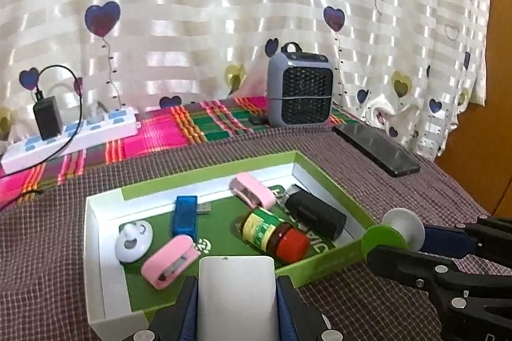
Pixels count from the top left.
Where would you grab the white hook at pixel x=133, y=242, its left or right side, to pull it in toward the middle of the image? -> right
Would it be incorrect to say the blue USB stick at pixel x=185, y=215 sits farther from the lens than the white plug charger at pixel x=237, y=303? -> no
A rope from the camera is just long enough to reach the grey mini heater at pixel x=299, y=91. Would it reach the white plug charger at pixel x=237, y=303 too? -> yes
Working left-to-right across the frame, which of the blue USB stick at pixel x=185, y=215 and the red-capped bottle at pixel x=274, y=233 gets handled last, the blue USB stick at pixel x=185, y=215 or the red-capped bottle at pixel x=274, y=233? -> the red-capped bottle
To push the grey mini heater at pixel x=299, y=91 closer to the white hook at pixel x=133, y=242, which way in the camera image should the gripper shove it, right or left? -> left
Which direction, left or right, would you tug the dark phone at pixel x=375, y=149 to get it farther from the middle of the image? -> right
